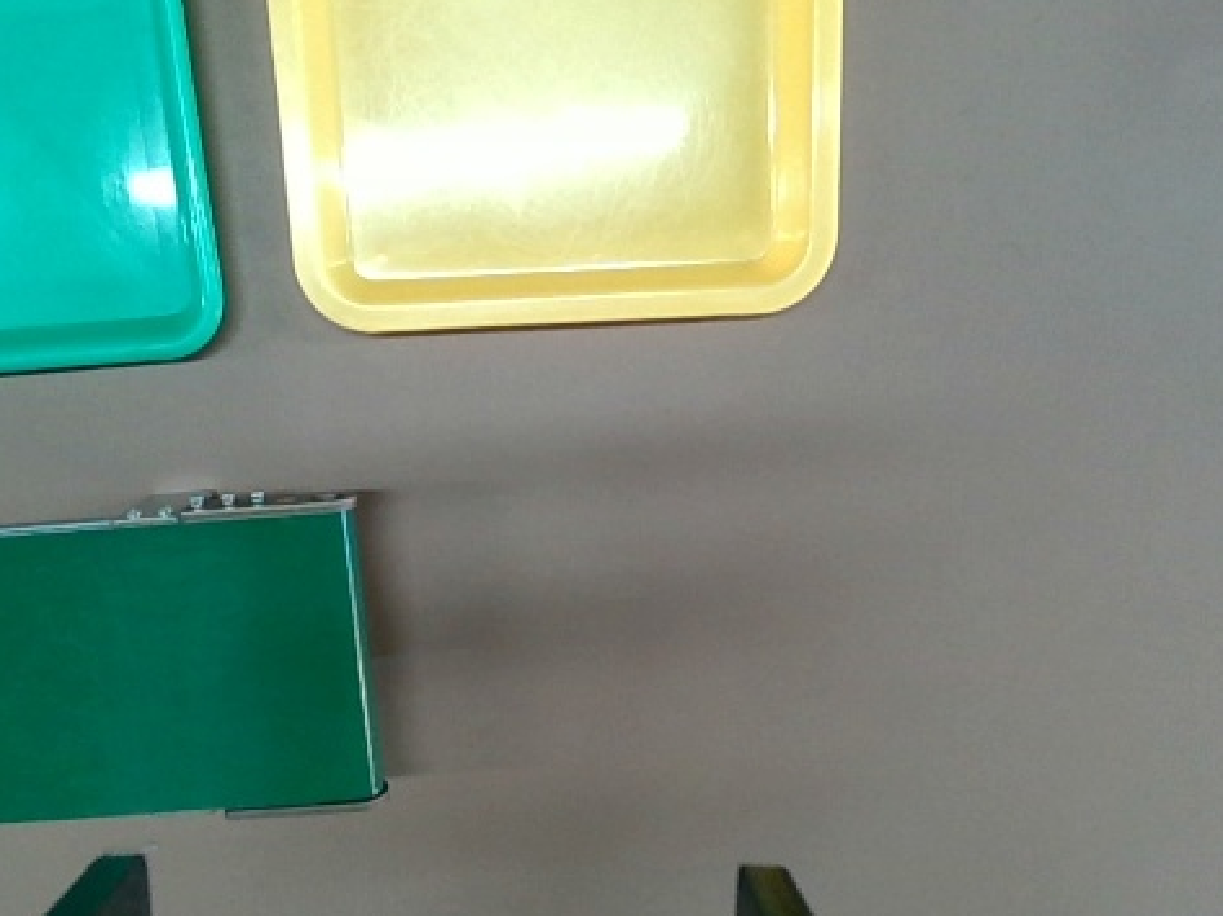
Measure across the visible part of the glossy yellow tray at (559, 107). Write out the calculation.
Physical size ≈ 26.4 cm
Edges: (283, 116), (839, 116)
Size in the image = 839 − 283 = 556 px
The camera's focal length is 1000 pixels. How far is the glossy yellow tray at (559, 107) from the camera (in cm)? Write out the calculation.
Distance = focal length × physical size / size in the image = 1000 × 26.4 / 556 = 47.5 cm
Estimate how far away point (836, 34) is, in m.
0.464
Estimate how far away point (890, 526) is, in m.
0.549
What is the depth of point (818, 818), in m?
0.591
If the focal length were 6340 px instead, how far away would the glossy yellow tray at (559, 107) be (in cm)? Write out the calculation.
Distance = focal length × physical size / size in the image = 6340 × 26.4 / 556 = 301.0 cm
